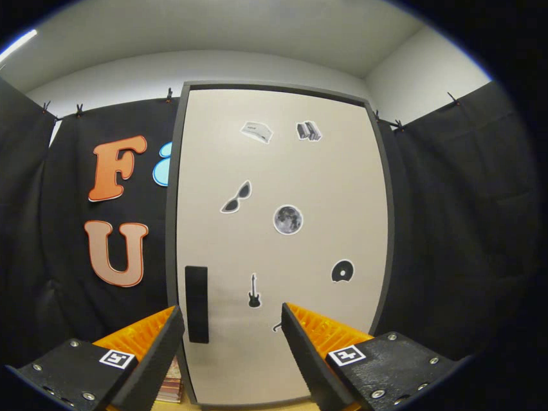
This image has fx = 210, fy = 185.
Which sits further from the lens, the cabinet door seen at (280, 234) or the spot at pixel (63, 237)? The spot at pixel (63, 237).
In this picture, how far from the camera is the disc seen at (342, 271)? 32.7 cm, roughly.
Please tell me the depth of the spot at pixel (148, 87) as seen from the camera. It's about 118.5 cm away.
How far off is the guitar seen at (253, 294) from whoever took this picture? It's 29.3 cm away.
Depth of the spot at pixel (255, 229) from the viewer? That's 30.9 cm.
Between the spot at pixel (90, 110) and the spot at pixel (316, 146), which is further from where the shot was taken? The farther one is the spot at pixel (90, 110).
